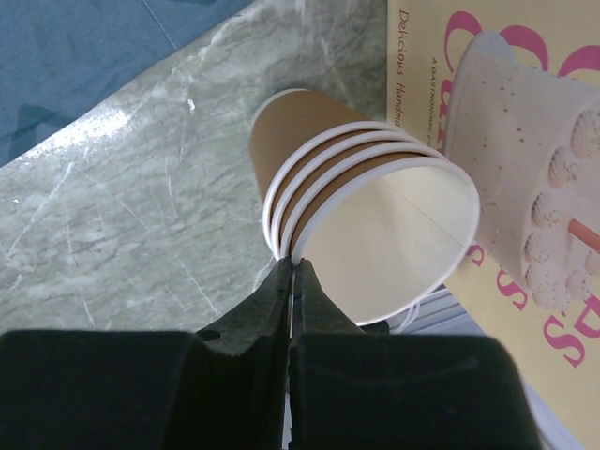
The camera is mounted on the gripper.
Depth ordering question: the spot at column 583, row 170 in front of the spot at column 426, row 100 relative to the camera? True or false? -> True
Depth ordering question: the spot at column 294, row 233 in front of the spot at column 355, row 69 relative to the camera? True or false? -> True
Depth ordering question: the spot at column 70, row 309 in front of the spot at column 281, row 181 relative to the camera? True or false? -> False
